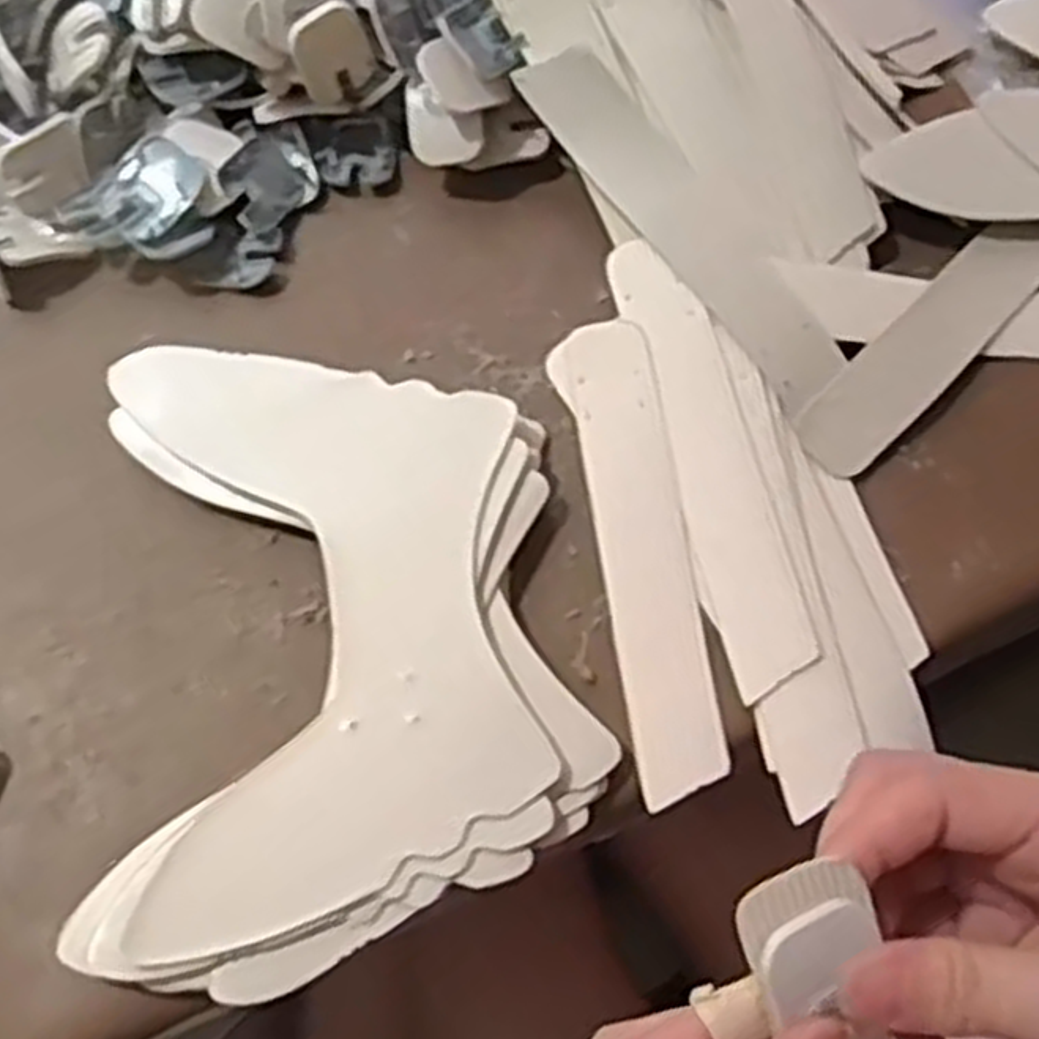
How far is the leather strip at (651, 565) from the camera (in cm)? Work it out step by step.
Edges: (588, 324), (695, 793)
Physical size: about 17.9 cm
Size in the image = sqrt((695 - 588)^2 + (793 - 324)^2) = 481 px
Focal length: about 1190 px
Distance from the camera = focal length * physical size / size in the image = 1190 * 17.9 / 481 = 44.3 cm
